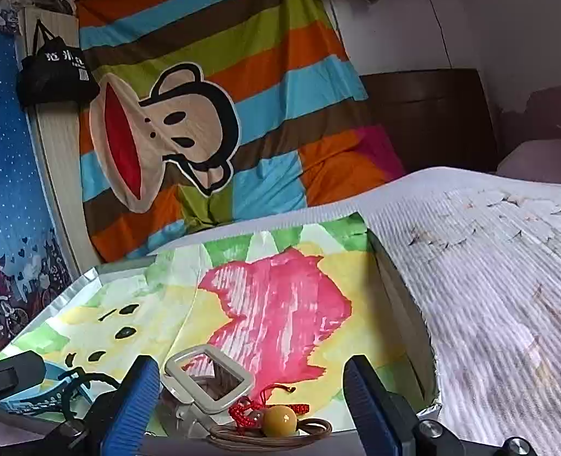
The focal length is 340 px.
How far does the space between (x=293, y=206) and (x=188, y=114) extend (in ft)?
2.218

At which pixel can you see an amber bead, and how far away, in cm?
(281,420), 13.8 cm

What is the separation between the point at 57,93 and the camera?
40.56 inches

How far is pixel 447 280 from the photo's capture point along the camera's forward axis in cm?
24.2

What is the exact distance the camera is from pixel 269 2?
136.6 cm

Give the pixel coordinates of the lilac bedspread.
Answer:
[518,317]

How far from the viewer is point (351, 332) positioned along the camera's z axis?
235 millimetres

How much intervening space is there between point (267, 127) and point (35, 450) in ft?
4.572

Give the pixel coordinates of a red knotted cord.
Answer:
[245, 409]

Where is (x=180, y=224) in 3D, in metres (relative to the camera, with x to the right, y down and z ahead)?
(-0.378, -0.019, 1.229)

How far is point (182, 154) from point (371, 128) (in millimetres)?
799

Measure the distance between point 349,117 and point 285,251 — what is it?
3.737 ft

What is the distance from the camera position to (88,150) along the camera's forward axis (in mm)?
1278

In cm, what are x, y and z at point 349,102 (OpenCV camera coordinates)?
(29.9, -53.8, 134.3)

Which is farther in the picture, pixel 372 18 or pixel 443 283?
pixel 372 18

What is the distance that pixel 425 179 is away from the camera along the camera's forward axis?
427mm

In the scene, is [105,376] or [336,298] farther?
[336,298]

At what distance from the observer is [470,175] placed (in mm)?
406

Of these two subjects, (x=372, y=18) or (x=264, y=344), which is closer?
(x=264, y=344)

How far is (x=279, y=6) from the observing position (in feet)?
4.451
